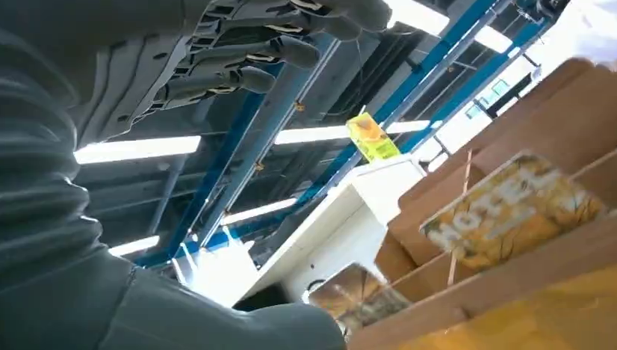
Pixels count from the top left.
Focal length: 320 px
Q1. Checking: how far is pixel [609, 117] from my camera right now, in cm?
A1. From where the picture was taken, pixel [609, 117] is about 18.9 cm away.

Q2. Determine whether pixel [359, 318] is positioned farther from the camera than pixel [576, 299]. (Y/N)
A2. Y

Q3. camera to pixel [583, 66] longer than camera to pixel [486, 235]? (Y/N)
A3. Y

